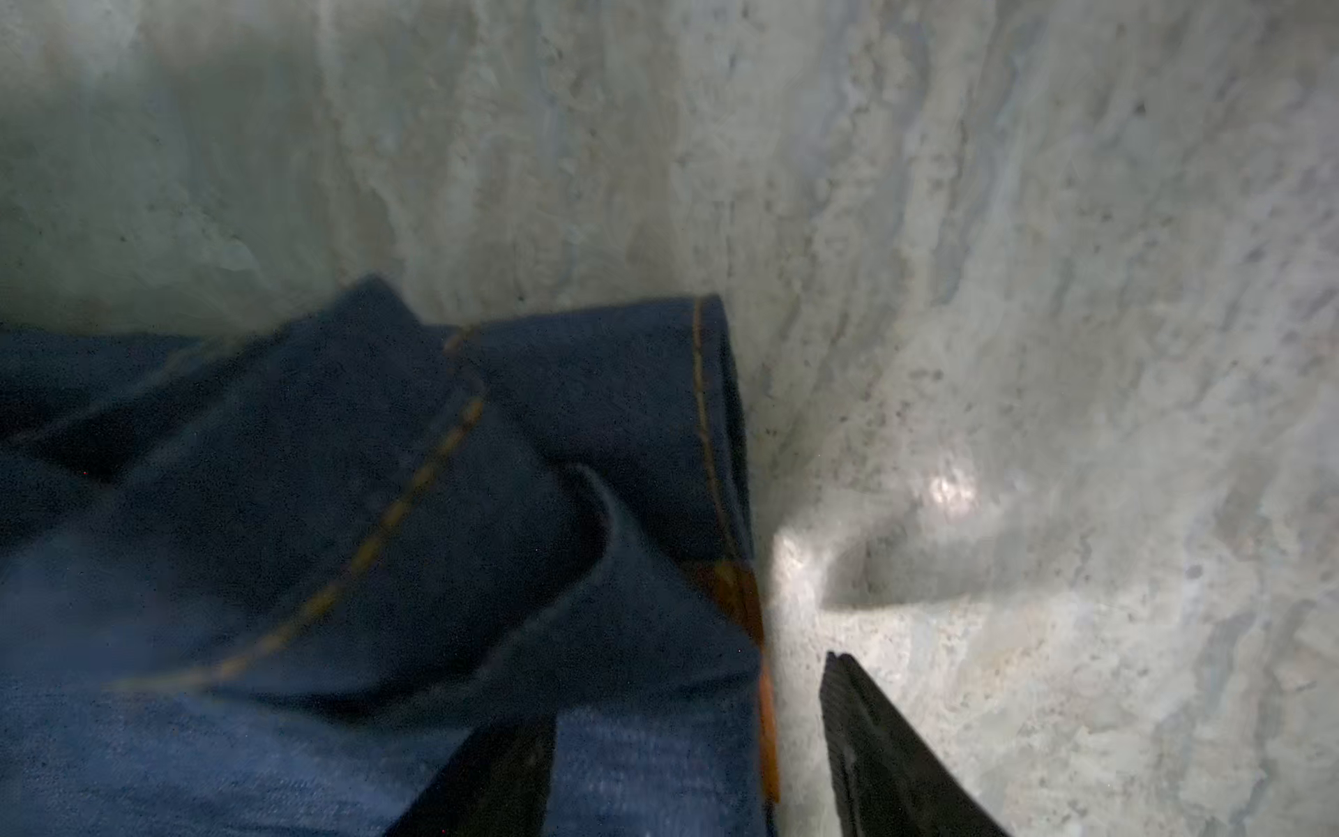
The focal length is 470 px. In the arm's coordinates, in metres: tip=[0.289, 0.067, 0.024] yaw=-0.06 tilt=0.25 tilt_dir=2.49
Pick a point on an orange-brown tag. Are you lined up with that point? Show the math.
Orange-brown tag: pixel (738, 586)
Where the gripper would land: (698, 610)
Error right in the image ~ 0.010 m
Error up in the image ~ 0.017 m
Image right, in the arm's axes = (cos(yaw), sin(yaw)) = (cos(-0.06), sin(-0.06)) = (0.998, -0.060)
Image up, in the arm's axes = (-sin(yaw), cos(yaw)) = (0.060, 0.998)
Move = error right * image right + error up * image up = 0.010 * (0.998, -0.060) + 0.017 * (0.060, 0.998) = (0.011, 0.016) m
Goal = tip + move = (0.289, 0.067) + (0.011, 0.016) = (0.300, 0.083) m
Distance to move = sqrt(0.011**2 + 0.016**2) = 0.019 m
Lined up (within 0.02 m)? 0.019 < 0.02, so yes
